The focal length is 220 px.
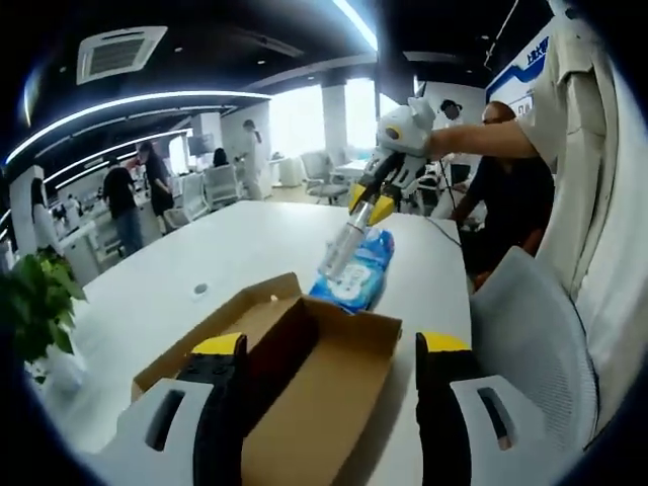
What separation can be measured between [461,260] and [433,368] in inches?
21.71

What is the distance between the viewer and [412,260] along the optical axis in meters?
0.541

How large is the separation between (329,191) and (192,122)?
5117 mm

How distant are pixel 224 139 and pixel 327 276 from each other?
6805 millimetres

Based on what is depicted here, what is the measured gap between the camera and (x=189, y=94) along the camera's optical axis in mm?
2829

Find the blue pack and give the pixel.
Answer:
(356, 281)

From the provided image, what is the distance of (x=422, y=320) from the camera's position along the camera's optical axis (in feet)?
1.164

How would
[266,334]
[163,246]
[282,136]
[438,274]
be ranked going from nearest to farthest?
[266,334]
[438,274]
[163,246]
[282,136]

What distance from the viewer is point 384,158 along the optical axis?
0.314 metres

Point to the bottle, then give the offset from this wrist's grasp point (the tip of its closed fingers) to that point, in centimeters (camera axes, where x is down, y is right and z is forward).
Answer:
(342,248), offset (-4.1, 1.7, 17.0)

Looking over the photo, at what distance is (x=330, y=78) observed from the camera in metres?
3.797

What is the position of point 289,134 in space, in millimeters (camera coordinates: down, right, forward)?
(-2738, -1094, 4895)

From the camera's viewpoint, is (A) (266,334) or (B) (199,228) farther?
(B) (199,228)

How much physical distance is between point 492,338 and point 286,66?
490.9 cm

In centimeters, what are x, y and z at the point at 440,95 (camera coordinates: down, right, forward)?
(-309.7, 231.2, 332.1)

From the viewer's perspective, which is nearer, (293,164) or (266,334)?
(266,334)

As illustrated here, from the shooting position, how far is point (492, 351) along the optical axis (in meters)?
0.249

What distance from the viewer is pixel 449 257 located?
54.1cm

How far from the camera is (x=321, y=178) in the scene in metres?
2.966

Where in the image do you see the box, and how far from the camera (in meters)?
(304, 375), 0.271 meters
